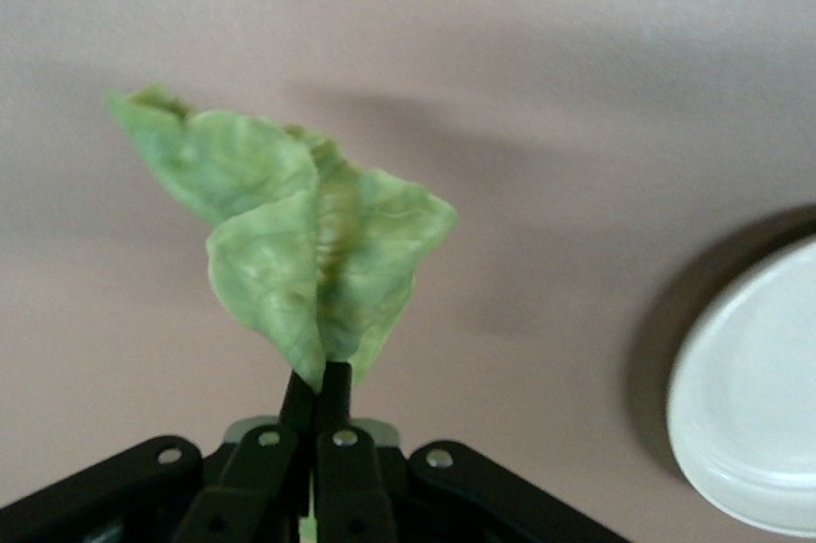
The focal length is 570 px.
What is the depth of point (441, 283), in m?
0.31
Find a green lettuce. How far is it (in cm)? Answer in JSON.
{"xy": [317, 242], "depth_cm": 15.0}
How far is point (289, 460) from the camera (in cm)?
11.4
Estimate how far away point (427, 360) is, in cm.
32.5
